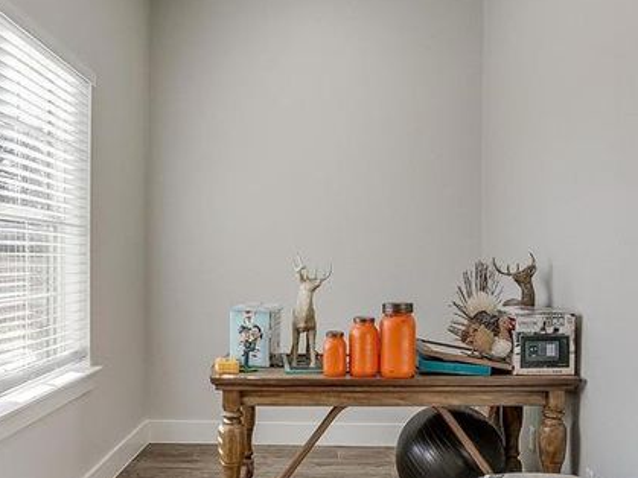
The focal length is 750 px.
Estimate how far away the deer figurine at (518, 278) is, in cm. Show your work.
Opposite edges: (530, 252), (529, 308)
Physical size ≈ 23.5 cm
Size in the image = √((530 − 529)² + (308 − 252)²) = 56 px
Depth = focal length × physical size ÷ size in the image = 750 × 23.5 ÷ 56 = 314.7 cm
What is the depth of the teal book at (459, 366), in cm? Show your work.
Opposite edges: (417, 364), (493, 370)
Physical size ≈ 28.4 cm
Size in the image = √((493 − 417)² + (370 − 364)²) = 76 px
Depth = focal length × physical size ÷ size in the image = 750 × 28.4 ÷ 76 = 280.3 cm
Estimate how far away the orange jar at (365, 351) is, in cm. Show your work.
Opposite edges: (364, 316), (364, 378)
Physical size ≈ 22.9 cm
Size in the image = 378 − 316 = 62 px
Depth = focal length × physical size ÷ size in the image = 750 × 22.9 ÷ 62 = 277.0 cm
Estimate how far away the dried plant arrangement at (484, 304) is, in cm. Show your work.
Opposite edges: (481, 260), (479, 356)
Physical size ≈ 38.6 cm
Size in the image = √((481 − 479)² + (356 − 260)²) = 96 px
Depth = focal length × physical size ÷ size in the image = 750 × 38.6 ÷ 96 = 301.6 cm
